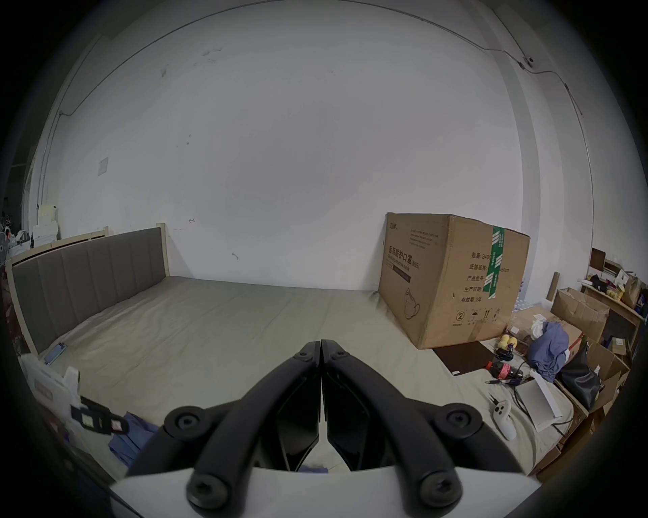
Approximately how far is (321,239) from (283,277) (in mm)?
336

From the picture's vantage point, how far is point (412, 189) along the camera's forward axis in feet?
3.551

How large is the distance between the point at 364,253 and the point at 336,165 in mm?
559

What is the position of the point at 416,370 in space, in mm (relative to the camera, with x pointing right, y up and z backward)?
(299, -361, -511)

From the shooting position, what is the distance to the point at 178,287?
952 millimetres

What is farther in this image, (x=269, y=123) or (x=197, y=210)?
(x=197, y=210)

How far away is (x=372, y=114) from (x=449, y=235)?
3.110 feet

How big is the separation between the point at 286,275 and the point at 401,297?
694 millimetres

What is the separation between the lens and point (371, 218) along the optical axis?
1122 millimetres

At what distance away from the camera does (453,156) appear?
1.019 m

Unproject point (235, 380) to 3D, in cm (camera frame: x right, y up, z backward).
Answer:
(-24.8, -33.8, -43.1)

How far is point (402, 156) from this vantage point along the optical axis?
3.376 ft

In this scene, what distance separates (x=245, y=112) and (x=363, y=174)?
34.24 inches

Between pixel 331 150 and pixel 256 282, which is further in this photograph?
pixel 256 282

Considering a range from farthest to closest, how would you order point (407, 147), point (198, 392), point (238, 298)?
point (407, 147) > point (238, 298) > point (198, 392)

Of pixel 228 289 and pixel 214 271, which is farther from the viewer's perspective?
pixel 214 271

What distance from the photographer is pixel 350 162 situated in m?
1.037

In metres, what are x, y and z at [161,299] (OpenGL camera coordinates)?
(-0.871, -0.214, -0.773)

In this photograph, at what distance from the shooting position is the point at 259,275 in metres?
1.177

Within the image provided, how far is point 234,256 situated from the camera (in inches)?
45.06

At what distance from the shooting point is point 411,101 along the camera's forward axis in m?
0.923

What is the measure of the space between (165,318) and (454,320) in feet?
3.890

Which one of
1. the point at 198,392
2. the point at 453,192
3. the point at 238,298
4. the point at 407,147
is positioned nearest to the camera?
the point at 198,392
